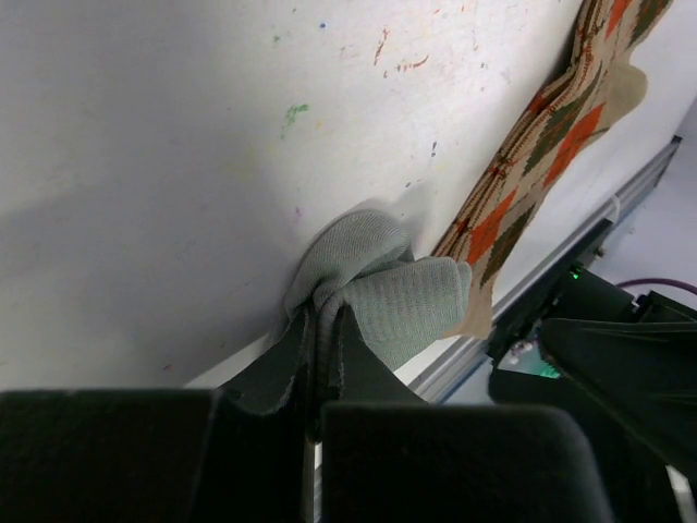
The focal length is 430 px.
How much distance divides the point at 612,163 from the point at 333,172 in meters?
0.331

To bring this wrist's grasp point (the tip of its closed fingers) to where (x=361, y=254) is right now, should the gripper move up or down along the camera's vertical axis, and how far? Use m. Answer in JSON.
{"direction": "up", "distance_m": 0.021}

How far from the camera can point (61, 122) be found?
0.073 metres

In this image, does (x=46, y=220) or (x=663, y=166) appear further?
(x=663, y=166)

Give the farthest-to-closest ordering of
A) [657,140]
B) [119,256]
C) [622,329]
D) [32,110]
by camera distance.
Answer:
[657,140] → [622,329] → [119,256] → [32,110]

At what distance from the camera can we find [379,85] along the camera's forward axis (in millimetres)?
121

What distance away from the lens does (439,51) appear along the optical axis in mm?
131

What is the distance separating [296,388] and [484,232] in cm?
15.4

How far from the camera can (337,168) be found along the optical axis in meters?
0.127

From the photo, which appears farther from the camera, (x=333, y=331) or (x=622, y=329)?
(x=622, y=329)

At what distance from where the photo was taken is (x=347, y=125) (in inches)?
4.75

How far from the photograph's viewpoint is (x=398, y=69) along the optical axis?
0.122 m

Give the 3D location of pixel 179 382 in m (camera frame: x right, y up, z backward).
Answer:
(-0.051, -0.036, -0.129)

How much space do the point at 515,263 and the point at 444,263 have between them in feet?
0.628

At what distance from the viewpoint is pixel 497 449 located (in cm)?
3.2

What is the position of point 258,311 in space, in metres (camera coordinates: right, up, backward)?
(-0.028, -0.015, -0.137)

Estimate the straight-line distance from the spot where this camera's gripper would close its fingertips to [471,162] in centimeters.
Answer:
9.2

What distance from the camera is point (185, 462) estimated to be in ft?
0.104

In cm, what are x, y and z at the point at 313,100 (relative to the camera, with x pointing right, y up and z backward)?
(-0.9, 4.1, -10.8)

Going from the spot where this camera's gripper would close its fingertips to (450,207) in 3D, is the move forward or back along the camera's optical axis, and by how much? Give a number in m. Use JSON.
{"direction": "forward", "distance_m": 0.042}

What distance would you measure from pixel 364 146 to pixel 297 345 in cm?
6.4

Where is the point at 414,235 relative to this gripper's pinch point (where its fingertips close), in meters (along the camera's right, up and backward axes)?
(0.035, 0.030, -0.033)

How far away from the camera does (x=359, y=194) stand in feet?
0.464

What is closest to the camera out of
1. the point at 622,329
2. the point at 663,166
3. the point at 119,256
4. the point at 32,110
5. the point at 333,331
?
the point at 32,110

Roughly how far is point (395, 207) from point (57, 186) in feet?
0.361

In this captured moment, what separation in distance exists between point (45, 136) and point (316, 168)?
0.214ft

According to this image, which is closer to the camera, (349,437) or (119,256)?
(349,437)
